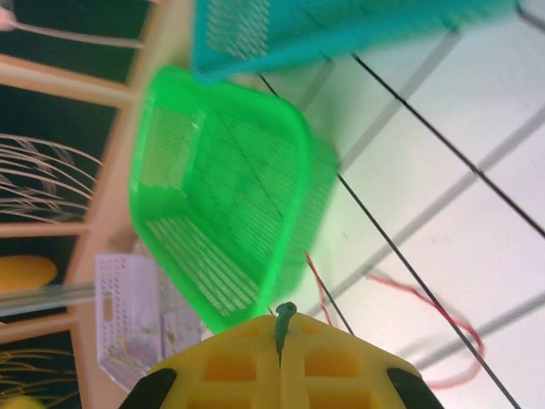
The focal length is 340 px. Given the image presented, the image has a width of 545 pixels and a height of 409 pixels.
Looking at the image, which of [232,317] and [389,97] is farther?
[232,317]

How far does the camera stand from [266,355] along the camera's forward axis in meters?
0.068

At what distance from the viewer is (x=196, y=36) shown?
399 mm

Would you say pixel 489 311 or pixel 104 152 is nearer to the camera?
pixel 489 311

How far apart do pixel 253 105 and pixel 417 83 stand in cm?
15.6

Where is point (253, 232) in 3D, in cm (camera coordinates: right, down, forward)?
(-2.7, 3.4, 47.9)

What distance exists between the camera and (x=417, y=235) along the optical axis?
310mm

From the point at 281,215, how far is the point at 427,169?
7.51 inches

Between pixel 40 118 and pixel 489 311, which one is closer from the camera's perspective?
pixel 489 311

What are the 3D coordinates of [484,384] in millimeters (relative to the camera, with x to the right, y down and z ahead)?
(172, 143, 269)

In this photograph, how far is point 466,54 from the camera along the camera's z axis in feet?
0.919

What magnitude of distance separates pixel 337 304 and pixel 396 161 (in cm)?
16.8

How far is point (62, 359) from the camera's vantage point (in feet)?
2.614

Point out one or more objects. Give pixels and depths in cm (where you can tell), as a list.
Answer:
- red cable (426, 298)
- white tabletop (477, 153): 27.4 cm

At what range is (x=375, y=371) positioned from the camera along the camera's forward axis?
0.202ft

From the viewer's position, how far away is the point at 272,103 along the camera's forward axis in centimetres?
31.0

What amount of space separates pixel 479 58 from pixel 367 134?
113 mm

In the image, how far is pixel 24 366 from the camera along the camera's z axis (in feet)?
2.464
